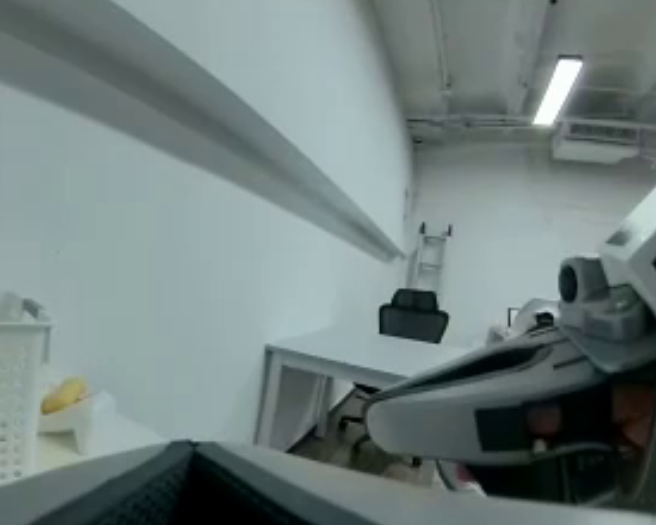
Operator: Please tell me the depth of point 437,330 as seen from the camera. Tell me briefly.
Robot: Its depth is about 2.62 m.
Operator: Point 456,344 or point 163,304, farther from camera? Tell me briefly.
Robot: The more distant is point 456,344.
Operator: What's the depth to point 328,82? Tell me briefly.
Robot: It's about 1.49 m away.
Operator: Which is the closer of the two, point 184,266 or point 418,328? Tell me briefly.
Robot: I'd say point 184,266.
